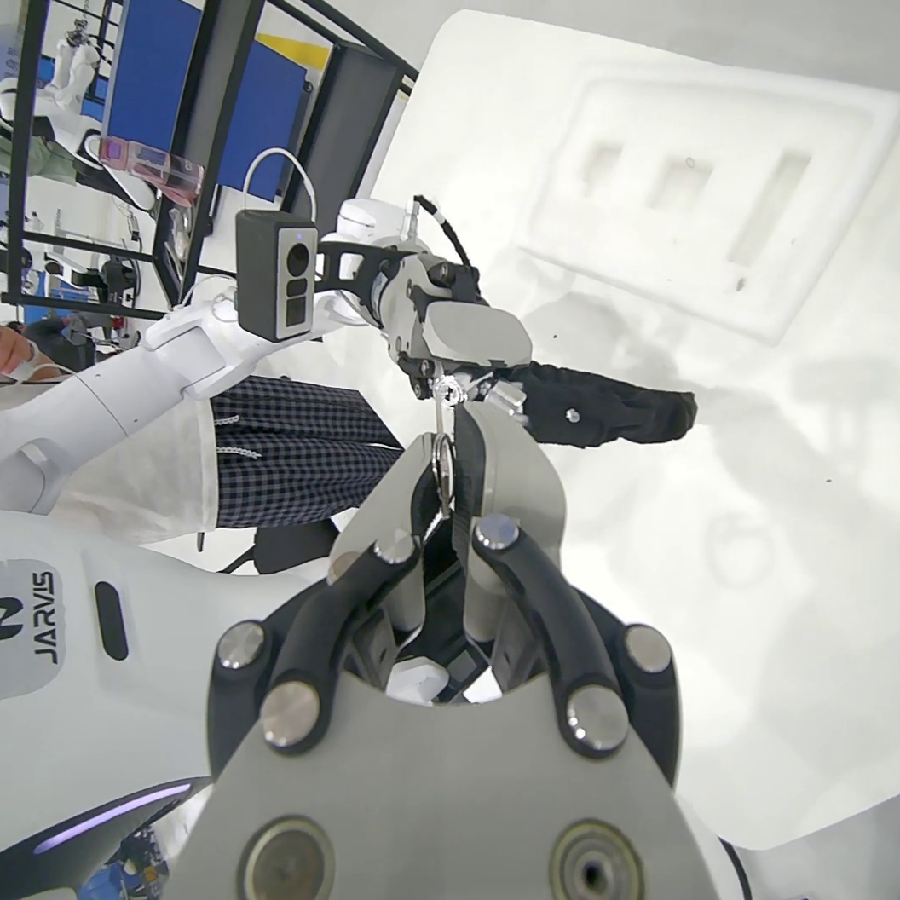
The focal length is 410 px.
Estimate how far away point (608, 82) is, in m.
0.412
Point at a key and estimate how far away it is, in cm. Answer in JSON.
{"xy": [445, 479], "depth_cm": 11.9}
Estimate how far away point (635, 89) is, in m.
0.397
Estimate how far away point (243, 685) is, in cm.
6.3
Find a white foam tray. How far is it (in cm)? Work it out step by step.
Location: (715, 187)
Opposite edges: (662, 303), (748, 71)
Size in pixels = sqrt((748 - 662)^2 + (303 - 71)^2) = 247 px
Real size ≈ 21.8 cm
Distance = focal length * real size / size in pixels = 410 * 21.8 / 247 = 36.2 cm
